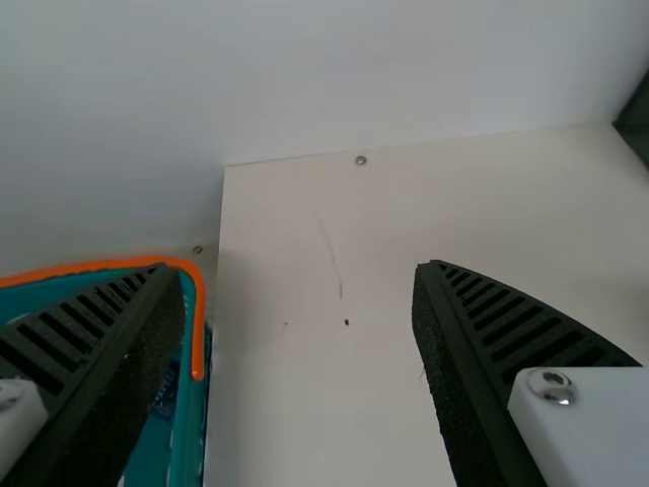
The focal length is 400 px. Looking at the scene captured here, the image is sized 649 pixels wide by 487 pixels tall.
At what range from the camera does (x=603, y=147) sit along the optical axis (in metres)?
0.47

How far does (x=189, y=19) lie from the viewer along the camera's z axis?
0.36 meters

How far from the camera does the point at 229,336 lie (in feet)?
1.25

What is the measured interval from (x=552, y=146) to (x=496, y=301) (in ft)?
1.51

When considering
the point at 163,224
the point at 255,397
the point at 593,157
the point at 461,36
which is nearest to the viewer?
the point at 255,397

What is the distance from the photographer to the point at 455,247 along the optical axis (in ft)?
1.35

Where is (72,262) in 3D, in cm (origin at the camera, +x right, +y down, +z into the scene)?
(-41.0, 4.0, 63.7)

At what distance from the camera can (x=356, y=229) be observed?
0.43m

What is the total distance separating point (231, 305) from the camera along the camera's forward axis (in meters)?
0.40

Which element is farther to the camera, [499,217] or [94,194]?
[94,194]

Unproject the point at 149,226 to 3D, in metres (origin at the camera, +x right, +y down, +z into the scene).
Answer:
(-0.259, -0.016, 0.584)

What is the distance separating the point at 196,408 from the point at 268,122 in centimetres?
30.6

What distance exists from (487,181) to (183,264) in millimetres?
343

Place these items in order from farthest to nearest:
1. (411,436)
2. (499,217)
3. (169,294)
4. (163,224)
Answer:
(163,224) > (499,217) > (411,436) > (169,294)

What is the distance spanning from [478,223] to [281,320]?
9.11 inches

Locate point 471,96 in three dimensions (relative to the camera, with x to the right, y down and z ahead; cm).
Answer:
(16.7, -16.0, 44.9)

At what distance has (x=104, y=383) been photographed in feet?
0.24

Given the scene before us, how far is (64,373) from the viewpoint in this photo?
0.07m

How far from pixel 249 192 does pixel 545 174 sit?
13.62 inches

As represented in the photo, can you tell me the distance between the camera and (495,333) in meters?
0.09

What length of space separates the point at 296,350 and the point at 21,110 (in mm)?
384

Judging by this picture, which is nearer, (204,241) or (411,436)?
(411,436)

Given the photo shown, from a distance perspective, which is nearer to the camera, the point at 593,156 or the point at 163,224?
the point at 593,156
